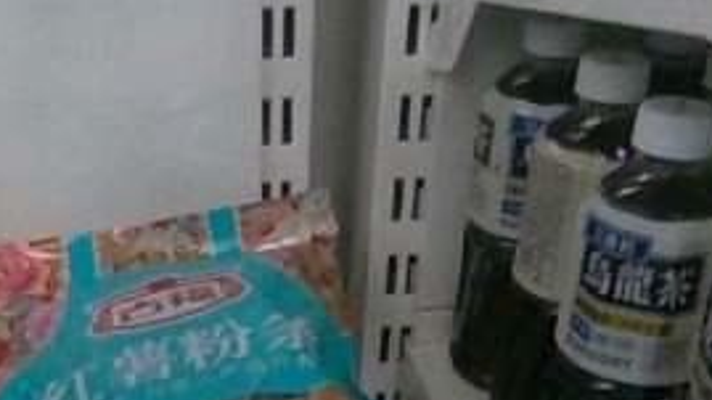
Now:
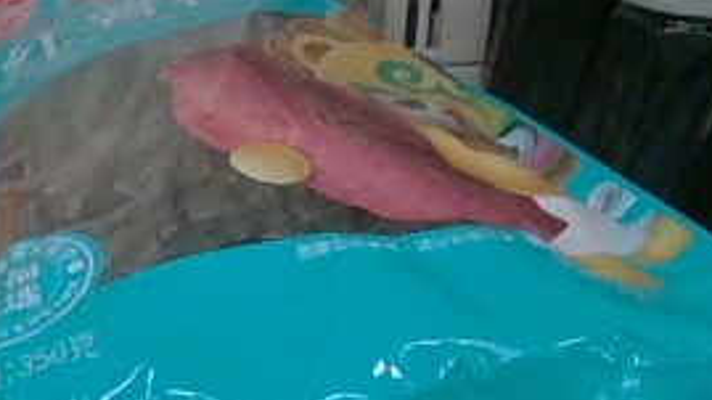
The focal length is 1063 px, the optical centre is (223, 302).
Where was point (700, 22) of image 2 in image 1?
[621, 385]
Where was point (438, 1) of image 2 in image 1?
[415, 257]
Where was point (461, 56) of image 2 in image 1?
[435, 302]
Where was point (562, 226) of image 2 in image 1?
out of view
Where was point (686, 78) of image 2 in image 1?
out of view
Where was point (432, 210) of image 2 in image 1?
out of view
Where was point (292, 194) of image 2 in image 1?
out of view
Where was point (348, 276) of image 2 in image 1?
out of view
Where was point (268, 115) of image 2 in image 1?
out of view
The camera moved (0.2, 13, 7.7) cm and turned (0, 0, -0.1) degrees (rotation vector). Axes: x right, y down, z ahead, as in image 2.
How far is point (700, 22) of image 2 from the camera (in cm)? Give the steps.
In image 1: (621, 385)
Lens distortion: small
Corrected for the turn = (621, 385) rotated by (0, 0, 0.1) degrees = (621, 386)
Disparity in y = 386 - 22 = 364 px
Pixels from centre = 386 - 302 = 84 px
Depth = (focal length * move down - pixels from centre * move ahead) / disparity = (1063 * 13 - 84 * 7.7) / 364 = (13819 - 646.8) / 364 = 13172.2 / 364 = 36.2 cm
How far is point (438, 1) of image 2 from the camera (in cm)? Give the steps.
In image 1: (415, 257)
Lens distortion: small
Corrected for the turn = (415, 257) rotated by (0, 0, 0.1) degrees = (415, 257)
Disparity in y = 257 - 1 = 256 px
Pixels from centre = 257 - 302 = -45 px
Depth = (focal length * move down - pixels from centre * move ahead) / disparity = (1063 * 13 - (-45) * 7.7) / 256 = (13819 - (-346.5)) / 256 = 14165.5 / 256 = 55.3 cm
